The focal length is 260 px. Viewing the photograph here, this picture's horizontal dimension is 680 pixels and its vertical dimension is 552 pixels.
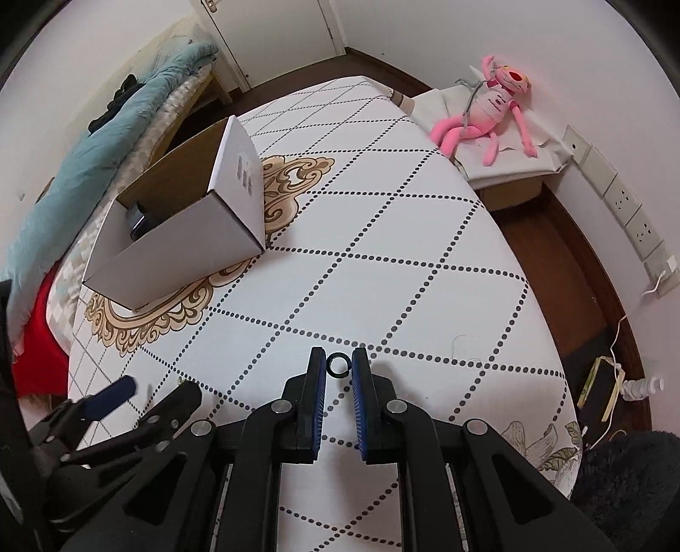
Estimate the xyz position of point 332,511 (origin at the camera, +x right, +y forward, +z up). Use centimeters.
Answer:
(-0.3, 10.8, -12.6)

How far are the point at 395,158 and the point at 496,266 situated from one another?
0.125 meters

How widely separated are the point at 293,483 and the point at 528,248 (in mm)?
730

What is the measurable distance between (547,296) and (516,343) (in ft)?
1.872

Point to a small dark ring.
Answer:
(339, 366)

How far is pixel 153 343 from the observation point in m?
0.190

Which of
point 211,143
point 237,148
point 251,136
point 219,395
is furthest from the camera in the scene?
point 251,136

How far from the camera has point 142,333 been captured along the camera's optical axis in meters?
0.199

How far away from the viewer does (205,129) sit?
0.189 m

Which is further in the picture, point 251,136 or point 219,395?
point 251,136

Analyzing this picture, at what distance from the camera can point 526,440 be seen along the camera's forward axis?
97 millimetres

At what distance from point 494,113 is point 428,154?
0.536m

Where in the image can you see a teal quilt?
[106,140]

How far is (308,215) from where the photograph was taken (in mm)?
198

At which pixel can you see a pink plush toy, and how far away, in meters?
(488, 106), 0.463 meters

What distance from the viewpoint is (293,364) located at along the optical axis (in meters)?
0.152

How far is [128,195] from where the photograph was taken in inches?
8.33

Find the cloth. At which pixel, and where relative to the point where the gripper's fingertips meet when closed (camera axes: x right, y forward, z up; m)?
(382, 254), offset (0.027, 0.038, 0.058)

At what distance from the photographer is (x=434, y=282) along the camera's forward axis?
150 millimetres

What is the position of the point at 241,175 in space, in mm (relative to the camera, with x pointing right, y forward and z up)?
(-74, 177, 86)
